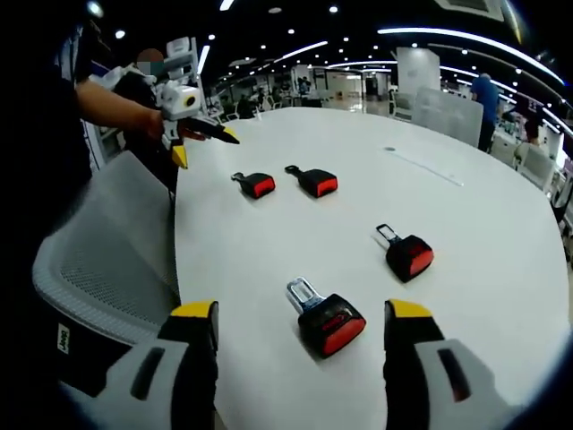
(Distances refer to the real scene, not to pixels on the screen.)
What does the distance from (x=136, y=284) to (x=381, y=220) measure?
349mm

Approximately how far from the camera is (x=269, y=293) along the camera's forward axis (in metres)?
0.197

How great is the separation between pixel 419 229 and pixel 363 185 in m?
0.145

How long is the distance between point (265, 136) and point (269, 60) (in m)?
5.976

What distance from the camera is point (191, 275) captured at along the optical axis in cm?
22.4

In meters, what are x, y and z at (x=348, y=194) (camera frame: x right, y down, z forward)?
(0.099, -0.043, 0.328)

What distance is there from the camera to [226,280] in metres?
0.215

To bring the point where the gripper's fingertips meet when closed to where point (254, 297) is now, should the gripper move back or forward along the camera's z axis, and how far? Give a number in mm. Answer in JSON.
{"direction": "forward", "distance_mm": 69}

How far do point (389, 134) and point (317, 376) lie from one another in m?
0.784

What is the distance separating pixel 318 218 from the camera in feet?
0.945

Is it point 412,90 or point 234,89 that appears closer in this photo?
point 412,90

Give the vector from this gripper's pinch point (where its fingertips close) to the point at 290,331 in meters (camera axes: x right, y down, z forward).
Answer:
(-0.007, 0.047, 0.034)

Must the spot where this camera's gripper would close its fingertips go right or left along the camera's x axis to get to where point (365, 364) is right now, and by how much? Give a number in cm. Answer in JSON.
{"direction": "right", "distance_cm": 6.0}

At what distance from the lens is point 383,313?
0.522 feet

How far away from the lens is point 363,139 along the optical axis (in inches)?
23.24

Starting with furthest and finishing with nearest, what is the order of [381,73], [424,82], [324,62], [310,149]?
[324,62] > [381,73] > [424,82] > [310,149]

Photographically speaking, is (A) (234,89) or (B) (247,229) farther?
(A) (234,89)

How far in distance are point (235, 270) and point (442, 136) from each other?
3.415ft

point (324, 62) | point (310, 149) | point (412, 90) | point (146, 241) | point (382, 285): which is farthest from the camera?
point (324, 62)

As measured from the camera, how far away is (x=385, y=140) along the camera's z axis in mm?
575

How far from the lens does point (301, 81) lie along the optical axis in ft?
15.981

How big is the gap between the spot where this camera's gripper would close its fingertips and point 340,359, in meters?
0.075

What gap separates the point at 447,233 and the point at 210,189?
1.594ft

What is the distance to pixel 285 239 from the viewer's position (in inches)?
10.26

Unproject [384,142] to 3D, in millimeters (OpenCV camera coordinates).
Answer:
(308, -257, 549)

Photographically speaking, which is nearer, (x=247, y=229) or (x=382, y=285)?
(x=382, y=285)

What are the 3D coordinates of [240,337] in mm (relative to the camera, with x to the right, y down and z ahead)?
(-53, 119, 158)
